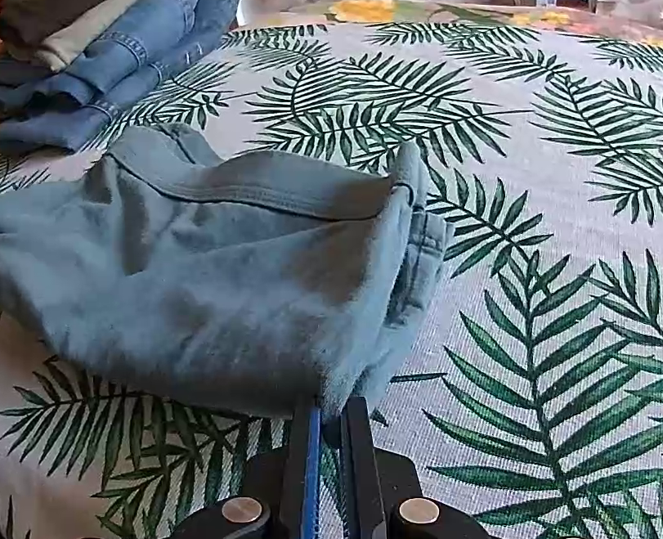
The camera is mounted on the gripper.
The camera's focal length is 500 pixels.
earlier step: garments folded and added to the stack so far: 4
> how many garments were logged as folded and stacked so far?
4 garments
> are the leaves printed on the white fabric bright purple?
no, the printed leaves are green.
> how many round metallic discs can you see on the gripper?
two
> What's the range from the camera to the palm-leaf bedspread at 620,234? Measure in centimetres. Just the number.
22.0
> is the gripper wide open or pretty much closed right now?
pretty much closed
